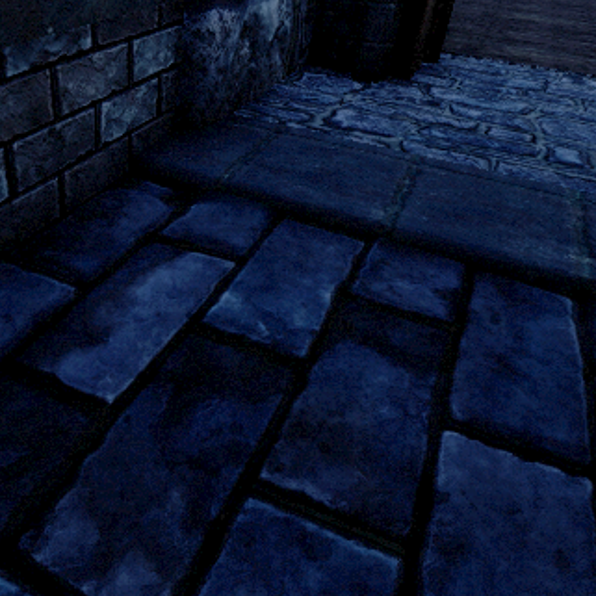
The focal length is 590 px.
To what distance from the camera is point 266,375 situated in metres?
1.31

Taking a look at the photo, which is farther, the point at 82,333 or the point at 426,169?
the point at 426,169

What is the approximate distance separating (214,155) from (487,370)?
1.17 meters

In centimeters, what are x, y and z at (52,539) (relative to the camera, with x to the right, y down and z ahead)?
(-39, 38, 91)

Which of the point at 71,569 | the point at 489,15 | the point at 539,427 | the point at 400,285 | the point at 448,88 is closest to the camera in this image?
the point at 71,569

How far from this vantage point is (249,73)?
2484 millimetres

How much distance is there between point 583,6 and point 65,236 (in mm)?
6224

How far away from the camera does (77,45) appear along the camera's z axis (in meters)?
1.50

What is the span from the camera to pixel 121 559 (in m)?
0.91

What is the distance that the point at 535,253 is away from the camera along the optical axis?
5.86 feet

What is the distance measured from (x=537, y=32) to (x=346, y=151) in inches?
129

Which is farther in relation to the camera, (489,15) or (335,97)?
(489,15)

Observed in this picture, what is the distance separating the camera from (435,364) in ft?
4.70

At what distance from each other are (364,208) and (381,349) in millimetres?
585

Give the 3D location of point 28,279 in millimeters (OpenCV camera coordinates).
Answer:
(-670, -47, 1386)

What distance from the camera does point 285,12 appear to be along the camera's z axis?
266 cm

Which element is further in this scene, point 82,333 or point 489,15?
point 489,15

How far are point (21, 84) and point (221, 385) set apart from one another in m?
0.88

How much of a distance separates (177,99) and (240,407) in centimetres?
139

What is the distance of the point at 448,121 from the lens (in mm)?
2708

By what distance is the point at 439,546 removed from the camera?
1029 mm

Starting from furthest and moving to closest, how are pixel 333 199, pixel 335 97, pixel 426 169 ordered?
1. pixel 335 97
2. pixel 426 169
3. pixel 333 199

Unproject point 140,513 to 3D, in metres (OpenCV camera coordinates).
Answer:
(-0.27, 0.36, 0.98)
